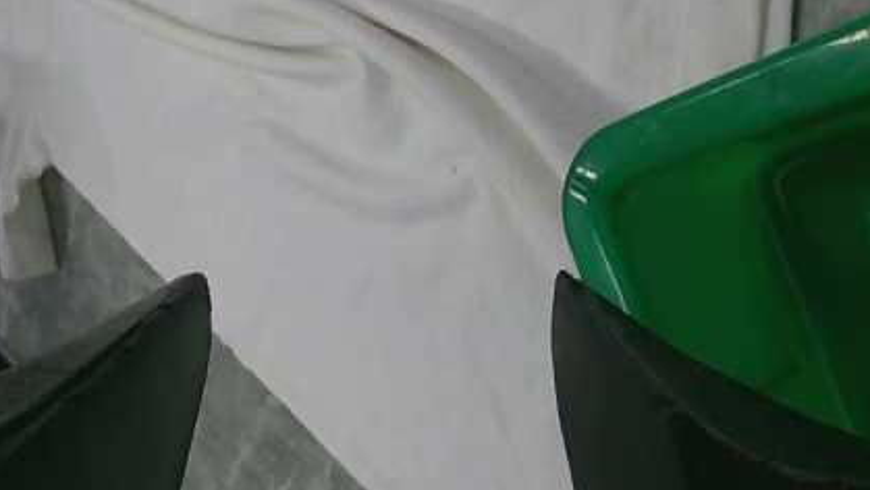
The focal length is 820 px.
the glossy green tray at (827, 221) left-right relation to gripper:
right
end effector to the glossy green tray at (827, 221) axial (cm):
3.4
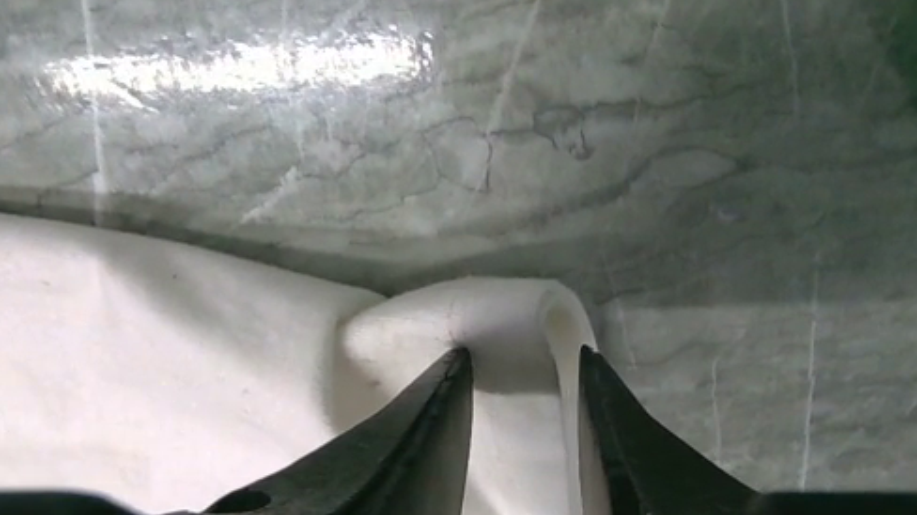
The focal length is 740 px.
the cream cloth at (155, 374) left-right relation to gripper:
left
end effector to the cream cloth at (155, 374) axial (cm):
0.9
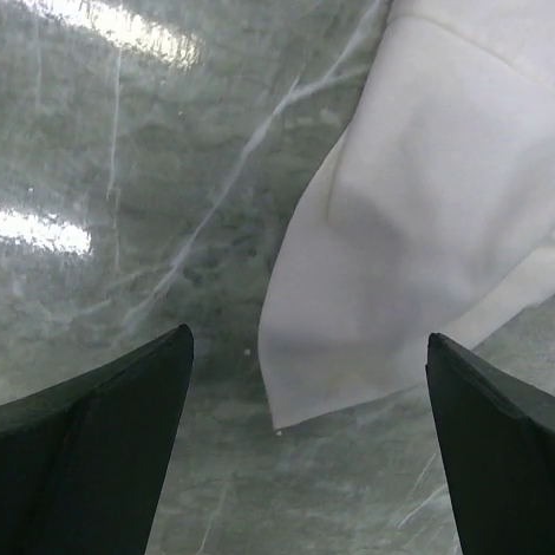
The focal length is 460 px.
the cream cloth at (510, 117) left-right relation to gripper:
right
end effector to the cream cloth at (510, 117) axial (cm):
6.2
